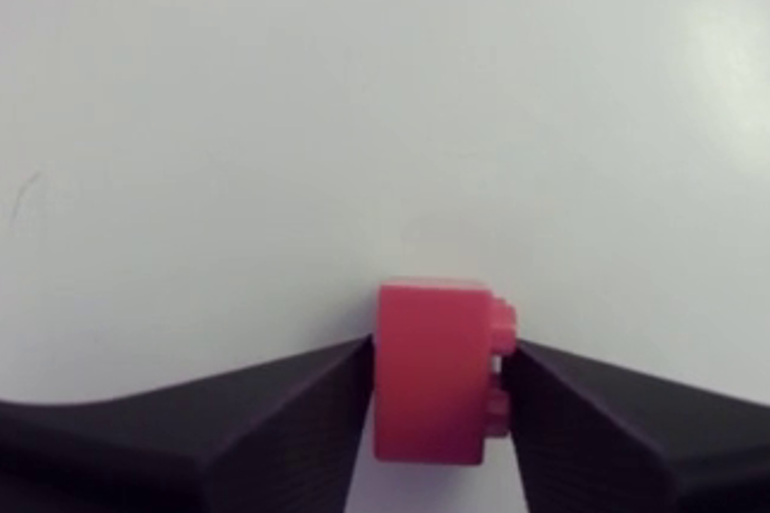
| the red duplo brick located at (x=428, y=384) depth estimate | 94 millimeters. |
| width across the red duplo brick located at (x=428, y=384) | 23 millimeters. |
